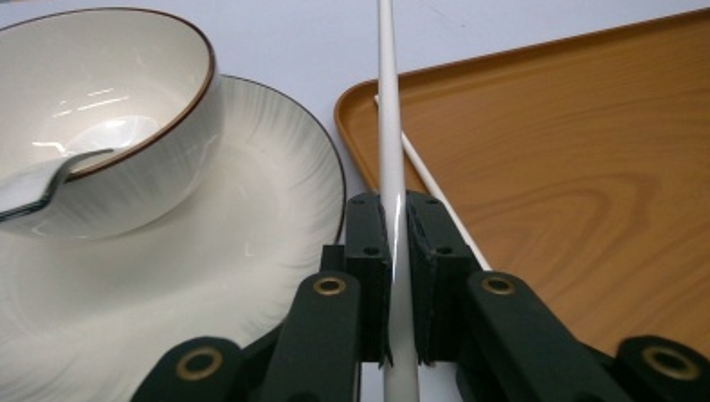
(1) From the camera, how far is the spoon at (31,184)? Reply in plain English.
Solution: Looks like 9.7cm.
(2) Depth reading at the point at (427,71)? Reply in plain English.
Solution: Somewhere near 26.0cm.
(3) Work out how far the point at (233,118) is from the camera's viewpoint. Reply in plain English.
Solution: 22.1cm.
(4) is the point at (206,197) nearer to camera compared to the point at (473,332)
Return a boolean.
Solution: false
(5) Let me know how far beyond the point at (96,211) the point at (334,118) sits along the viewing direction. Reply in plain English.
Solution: Around 9.5cm deeper.
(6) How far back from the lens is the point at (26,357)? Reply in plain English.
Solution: Approximately 14.3cm.
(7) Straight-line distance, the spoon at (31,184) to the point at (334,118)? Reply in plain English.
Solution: It comes to 15.4cm.
